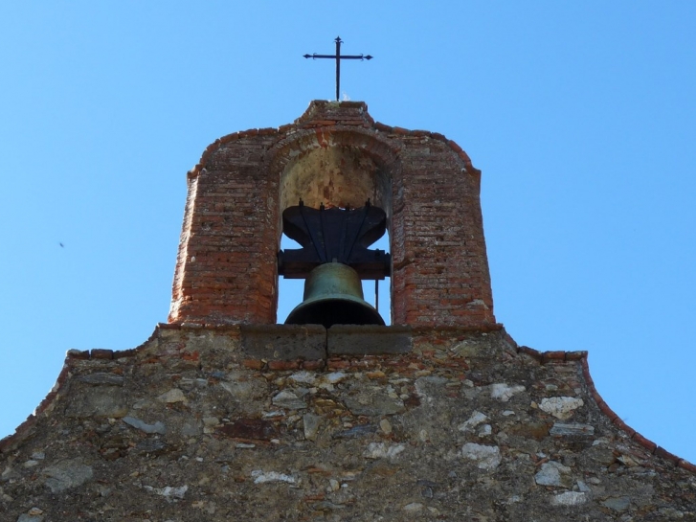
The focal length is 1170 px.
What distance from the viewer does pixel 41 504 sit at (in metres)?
5.89

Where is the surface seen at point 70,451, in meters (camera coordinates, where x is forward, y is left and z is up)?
(6.18, 1.47, -1.01)

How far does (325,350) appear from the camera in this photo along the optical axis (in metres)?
6.83

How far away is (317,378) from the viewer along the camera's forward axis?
6652mm

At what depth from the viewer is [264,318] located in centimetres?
740

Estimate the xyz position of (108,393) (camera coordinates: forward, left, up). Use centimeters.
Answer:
(656, 134, -74)

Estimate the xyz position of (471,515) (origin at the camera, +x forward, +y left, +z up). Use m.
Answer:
(5.84, -0.62, -1.27)

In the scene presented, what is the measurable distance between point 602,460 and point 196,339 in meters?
2.43

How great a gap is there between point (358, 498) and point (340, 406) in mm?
678

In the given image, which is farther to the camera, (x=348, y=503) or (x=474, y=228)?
(x=474, y=228)

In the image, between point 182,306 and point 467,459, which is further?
point 182,306

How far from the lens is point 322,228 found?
8.70 metres

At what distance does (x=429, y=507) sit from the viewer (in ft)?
19.3

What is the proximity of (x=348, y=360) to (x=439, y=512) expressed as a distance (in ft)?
4.07

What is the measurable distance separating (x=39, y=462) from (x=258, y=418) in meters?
1.18

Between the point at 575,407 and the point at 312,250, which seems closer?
the point at 575,407

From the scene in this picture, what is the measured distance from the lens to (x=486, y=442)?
6.27 m

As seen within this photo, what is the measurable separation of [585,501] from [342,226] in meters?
3.41

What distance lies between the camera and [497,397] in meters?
6.55

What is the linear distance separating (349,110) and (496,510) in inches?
164

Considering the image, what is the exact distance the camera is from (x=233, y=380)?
6.63 m
